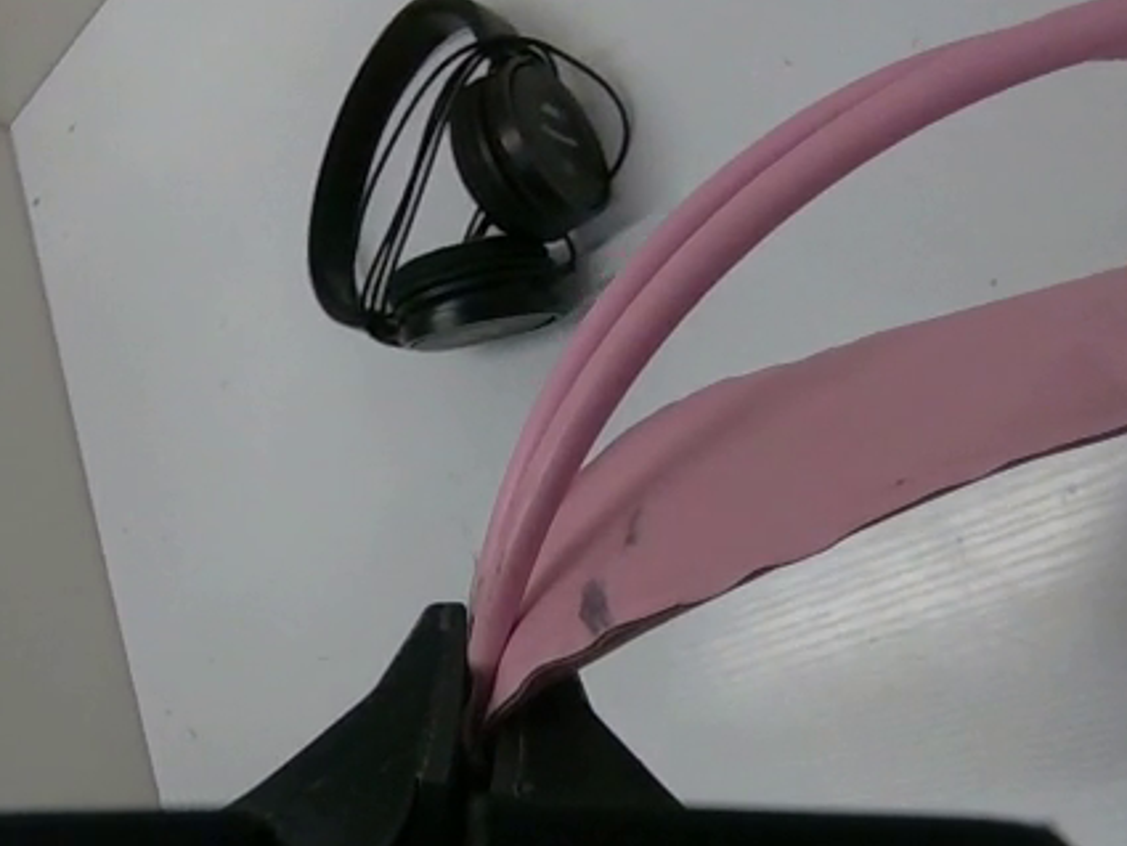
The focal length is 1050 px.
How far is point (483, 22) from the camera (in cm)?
41.8
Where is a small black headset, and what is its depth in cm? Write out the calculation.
Location: (531, 160)
Opposite edges: (404, 347), (518, 36)
Span in pixels = √((518 − 404)² + (347 − 36)²) = 331 px
Actual span ≈ 12.9 cm
Depth = focal length × actual span ÷ span in pixels = 1050 × 12.9 ÷ 331 = 40.9 cm
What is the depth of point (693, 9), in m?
0.404
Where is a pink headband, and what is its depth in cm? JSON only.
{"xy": [767, 465], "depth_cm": 11.3}
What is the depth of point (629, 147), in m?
0.422
